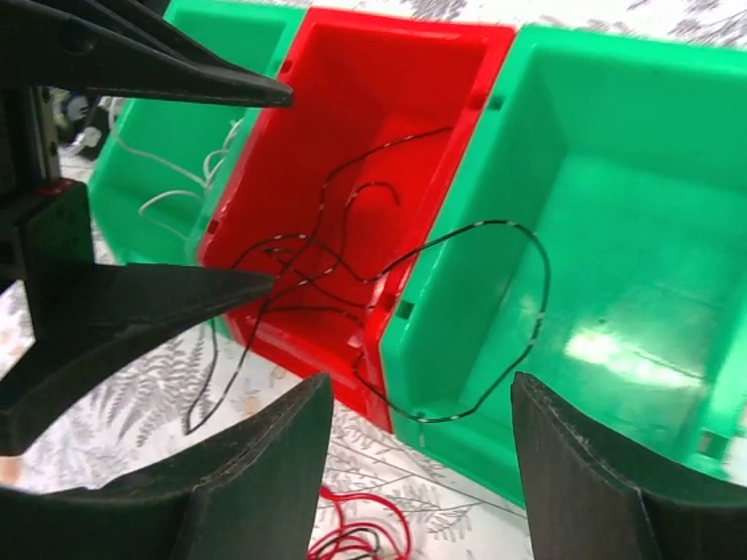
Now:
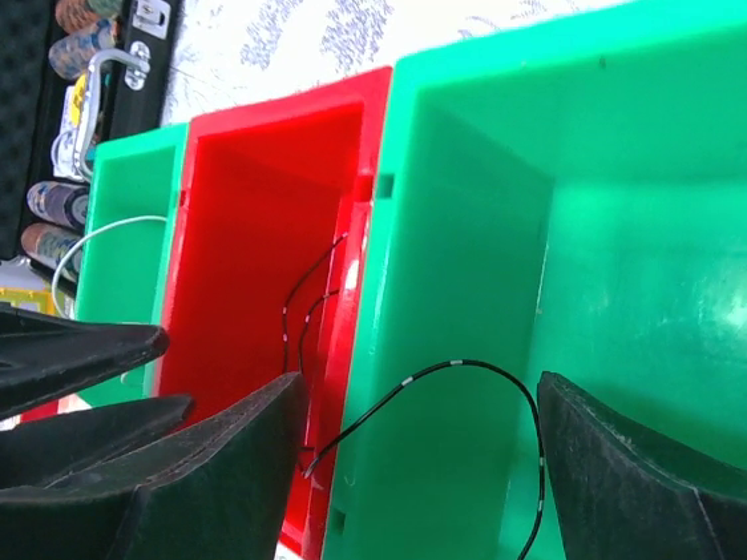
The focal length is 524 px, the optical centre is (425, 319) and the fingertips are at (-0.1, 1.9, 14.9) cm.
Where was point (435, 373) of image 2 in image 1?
[494, 224]
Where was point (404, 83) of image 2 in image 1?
[526, 41]
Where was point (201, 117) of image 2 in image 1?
[322, 9]
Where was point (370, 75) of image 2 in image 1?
[495, 28]
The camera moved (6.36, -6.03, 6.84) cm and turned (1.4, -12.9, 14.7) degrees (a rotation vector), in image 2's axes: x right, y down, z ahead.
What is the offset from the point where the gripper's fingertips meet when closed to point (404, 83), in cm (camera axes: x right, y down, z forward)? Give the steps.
In image 1: (526, 41)
Lens distortion: small
Corrected for the turn = (526, 41) rotated by (-1.4, 12.9, -14.7) degrees = (574, 10)
Shift in x = 574 - 404 = 170 px
Pixels from centre = 574 - 425 = 149 px
Depth = (focal length * move right - pixels from centre * move ahead) / shift = (524 * 6.36 - 149 * 6.84) / 170 = (3332.64 - 1019.16) / 170 = 2313.48 / 170 = 13.6 cm
Right of the camera = (x - centre x) * depth / focal length = (404 - 425) * 13.6 / 524 = -0.5 cm
Down from the camera = (y - centre y) * depth / focal length = (83 - 319) * 13.6 / 524 = -6.1 cm
Offset = (right, down, depth) - fingertips = (-0.5, -6.1, 13.6) - (-0.1, 1.9, 14.9) = (-0.4, -8.0, -1.3) cm
Would closing now pinch that exact spot? no
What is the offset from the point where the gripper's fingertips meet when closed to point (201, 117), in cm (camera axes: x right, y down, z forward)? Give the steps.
In image 1: (322, 9)
Lens distortion: small
Corrected for the turn = (322, 9) rotated by (-1.4, 12.9, -14.7) degrees = (371, 56)
Shift in x = 371 - 201 = 170 px
Pixels from centre = 371 - 425 = -54 px
Depth = (focal length * move right - pixels from centre * move ahead) / shift = (524 * 6.36 - (-54) * 6.84) / 170 = (3332.64 - (-369.36)) / 170 = 3702 / 170 = 21.8 cm
Right of the camera = (x - centre x) * depth / focal length = (201 - 425) * 21.8 / 524 = -9.3 cm
Down from the camera = (y - centre y) * depth / focal length = (117 - 319) * 21.8 / 524 = -8.4 cm
Offset = (right, down, depth) - fingertips = (-9.3, -8.4, 21.8) - (-0.1, 1.9, 14.9) = (-9.2, -10.3, 6.9) cm
Would closing now pinch that exact spot? no
